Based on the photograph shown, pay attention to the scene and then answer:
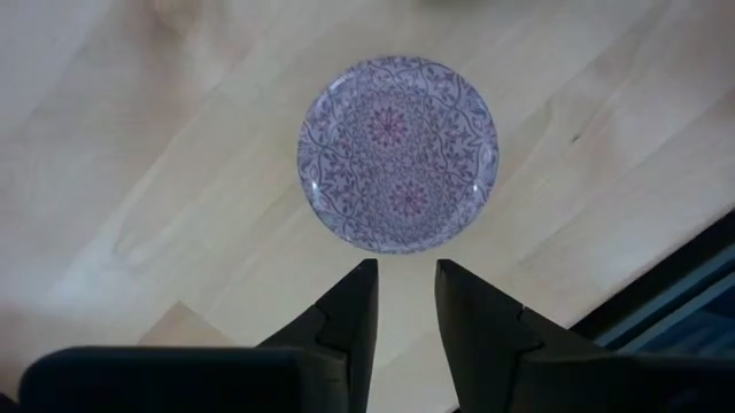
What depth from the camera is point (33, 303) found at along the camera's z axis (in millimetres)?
177

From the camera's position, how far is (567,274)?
178 millimetres

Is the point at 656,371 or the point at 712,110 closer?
the point at 656,371

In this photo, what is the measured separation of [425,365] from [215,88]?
0.17 meters

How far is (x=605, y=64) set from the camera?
149 mm

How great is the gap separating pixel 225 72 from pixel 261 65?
0.01m

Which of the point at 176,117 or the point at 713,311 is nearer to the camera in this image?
the point at 176,117

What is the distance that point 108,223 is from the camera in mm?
166

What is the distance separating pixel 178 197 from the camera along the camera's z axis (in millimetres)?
163

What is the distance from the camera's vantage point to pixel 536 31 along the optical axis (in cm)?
14.4

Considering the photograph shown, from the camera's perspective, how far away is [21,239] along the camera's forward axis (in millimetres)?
167

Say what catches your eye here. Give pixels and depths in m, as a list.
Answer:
- lavender puck (399,153): 0.118 m
- desk (138,138): 0.154 m

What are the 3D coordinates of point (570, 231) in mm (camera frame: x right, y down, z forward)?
(92, 10, 171)

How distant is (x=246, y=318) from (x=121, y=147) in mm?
95

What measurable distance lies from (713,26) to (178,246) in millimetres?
241

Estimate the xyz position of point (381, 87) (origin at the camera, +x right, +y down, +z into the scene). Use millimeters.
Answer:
(3, -37, 111)

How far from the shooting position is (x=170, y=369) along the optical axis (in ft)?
0.12

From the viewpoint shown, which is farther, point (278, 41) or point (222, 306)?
point (222, 306)
